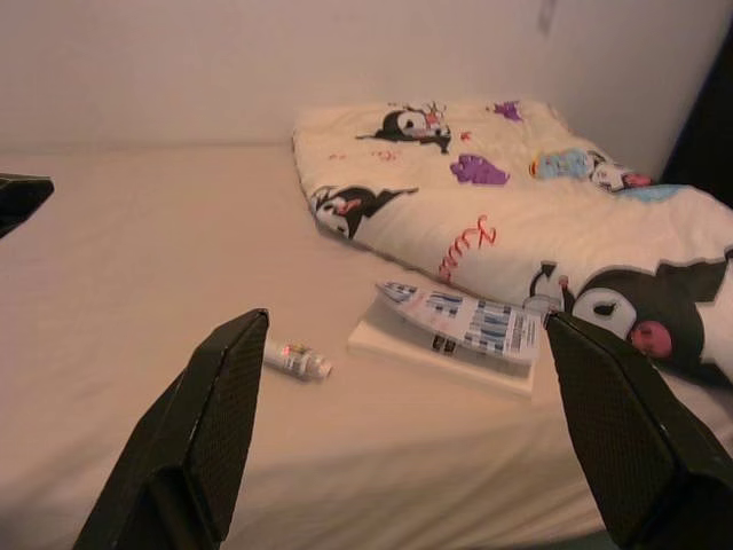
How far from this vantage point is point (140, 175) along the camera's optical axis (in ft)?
2.951

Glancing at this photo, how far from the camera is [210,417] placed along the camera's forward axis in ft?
0.240

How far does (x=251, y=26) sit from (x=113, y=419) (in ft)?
2.620

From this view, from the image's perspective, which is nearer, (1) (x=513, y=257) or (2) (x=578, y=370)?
(2) (x=578, y=370)

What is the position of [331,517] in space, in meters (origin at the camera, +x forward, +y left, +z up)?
(0.416, 0.030, -0.222)

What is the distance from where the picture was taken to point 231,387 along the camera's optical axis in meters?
0.083

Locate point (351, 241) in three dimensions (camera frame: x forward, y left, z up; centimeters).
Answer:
(73.9, 2.3, 4.5)

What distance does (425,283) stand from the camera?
0.642 m

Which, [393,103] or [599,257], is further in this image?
[393,103]

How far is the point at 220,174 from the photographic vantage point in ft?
3.026

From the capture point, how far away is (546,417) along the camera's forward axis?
0.455 meters

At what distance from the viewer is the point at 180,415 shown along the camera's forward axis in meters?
0.072

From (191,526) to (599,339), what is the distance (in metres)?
0.078

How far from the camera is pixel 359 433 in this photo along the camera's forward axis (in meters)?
0.425

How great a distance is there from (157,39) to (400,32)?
492 millimetres

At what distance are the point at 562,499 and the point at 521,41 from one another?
0.962 meters

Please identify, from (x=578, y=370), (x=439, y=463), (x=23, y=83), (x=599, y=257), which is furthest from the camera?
(x=23, y=83)

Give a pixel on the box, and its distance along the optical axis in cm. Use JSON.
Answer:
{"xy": [459, 327], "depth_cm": 50.8}
